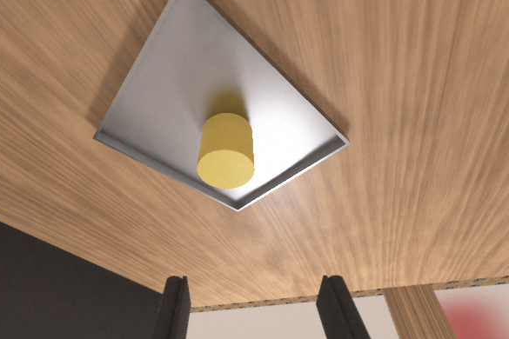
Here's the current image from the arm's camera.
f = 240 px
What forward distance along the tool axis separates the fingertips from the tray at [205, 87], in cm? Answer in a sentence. The axial distance from the jaws to the tray is 15.1cm.
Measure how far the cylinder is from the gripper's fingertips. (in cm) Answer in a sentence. From the fingertips, the distance to the cylinder comes to 11.5cm.
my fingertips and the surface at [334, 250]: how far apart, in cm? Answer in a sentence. The surface at [334, 250] is located 40.5cm from the end effector's fingertips.
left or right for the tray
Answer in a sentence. To center on the tray, the arm must translate left.
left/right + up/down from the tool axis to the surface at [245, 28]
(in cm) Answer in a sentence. To line the gripper up with the surface at [245, 28], it should move 0.1cm to the left and 11.7cm up.
